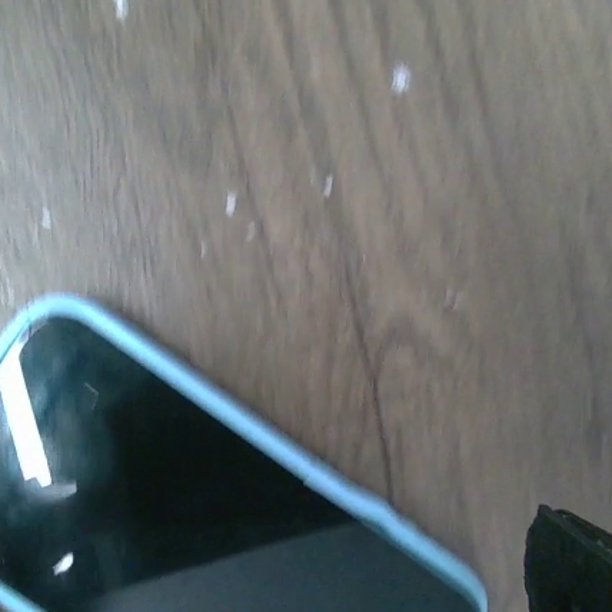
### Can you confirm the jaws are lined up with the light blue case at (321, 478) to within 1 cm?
Nope

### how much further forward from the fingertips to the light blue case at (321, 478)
Approx. 4.6 cm.

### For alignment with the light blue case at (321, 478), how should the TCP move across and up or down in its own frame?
Right 1.5 cm, down 2.3 cm.

